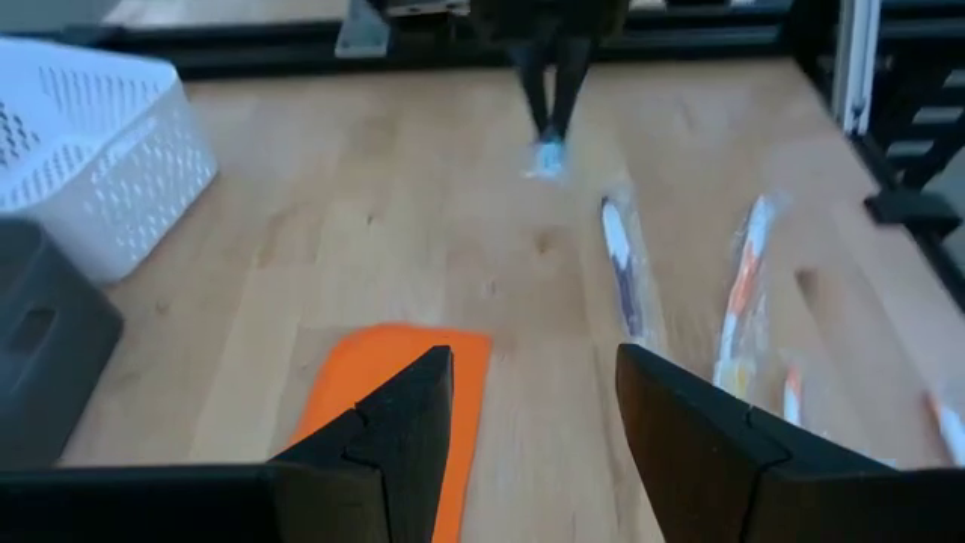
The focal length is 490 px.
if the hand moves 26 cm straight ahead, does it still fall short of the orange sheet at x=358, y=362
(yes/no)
No.

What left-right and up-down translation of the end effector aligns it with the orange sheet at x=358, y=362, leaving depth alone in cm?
Left 8.9 cm, down 9.5 cm.

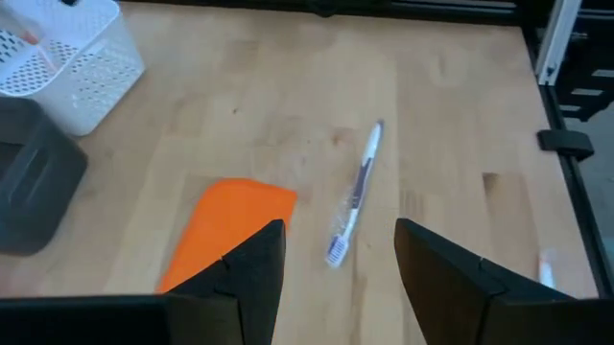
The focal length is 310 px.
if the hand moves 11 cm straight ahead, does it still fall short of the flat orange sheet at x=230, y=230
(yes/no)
Yes.

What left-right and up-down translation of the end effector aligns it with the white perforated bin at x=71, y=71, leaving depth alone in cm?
Left 24.9 cm, up 4.9 cm.

